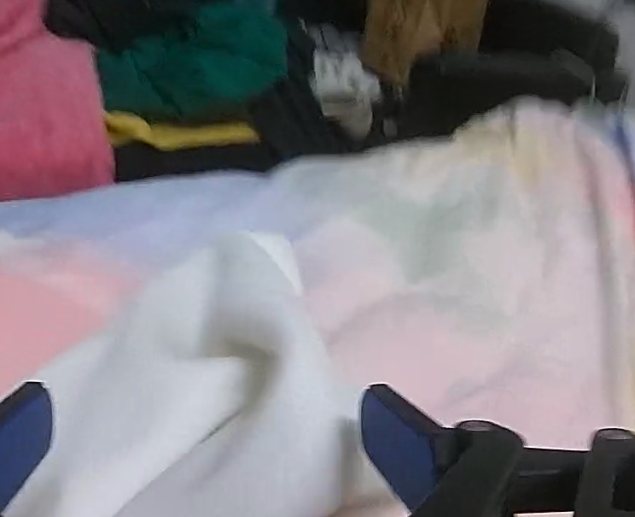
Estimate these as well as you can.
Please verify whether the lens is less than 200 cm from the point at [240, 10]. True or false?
true

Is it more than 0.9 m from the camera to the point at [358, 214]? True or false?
false

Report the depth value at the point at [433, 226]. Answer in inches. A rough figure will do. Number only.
20

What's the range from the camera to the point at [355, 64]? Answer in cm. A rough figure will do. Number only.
131

